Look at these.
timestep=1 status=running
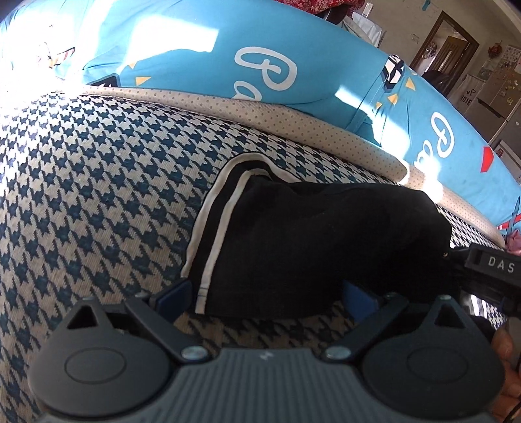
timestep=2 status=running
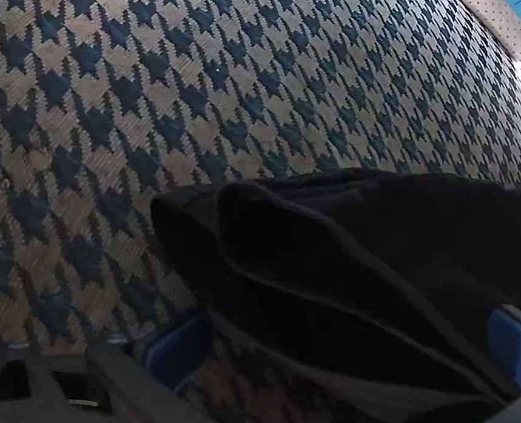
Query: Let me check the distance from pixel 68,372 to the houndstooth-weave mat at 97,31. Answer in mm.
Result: Around 152 millimeters.
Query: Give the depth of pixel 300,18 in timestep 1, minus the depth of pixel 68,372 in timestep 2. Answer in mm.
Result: 150 millimeters.
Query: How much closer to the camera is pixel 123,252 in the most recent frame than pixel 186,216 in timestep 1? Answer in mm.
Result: 27 millimeters.
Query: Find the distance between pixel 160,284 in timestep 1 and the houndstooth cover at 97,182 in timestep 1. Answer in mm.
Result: Around 109 millimeters.
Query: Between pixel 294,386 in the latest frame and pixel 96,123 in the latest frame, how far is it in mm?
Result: Around 130 millimeters.
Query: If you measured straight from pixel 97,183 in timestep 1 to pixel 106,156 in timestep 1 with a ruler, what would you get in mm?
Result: Around 34 millimeters.
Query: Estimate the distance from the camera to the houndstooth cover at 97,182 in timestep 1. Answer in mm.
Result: Around 171 millimeters.
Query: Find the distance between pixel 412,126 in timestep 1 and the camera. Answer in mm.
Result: Around 309 millimeters.
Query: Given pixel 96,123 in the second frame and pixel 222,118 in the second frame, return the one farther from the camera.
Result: Pixel 222,118 in the second frame.
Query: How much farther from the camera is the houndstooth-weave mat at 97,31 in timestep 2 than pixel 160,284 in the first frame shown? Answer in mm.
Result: 29 millimeters.
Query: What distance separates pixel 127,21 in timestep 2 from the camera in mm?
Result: Around 191 millimeters.
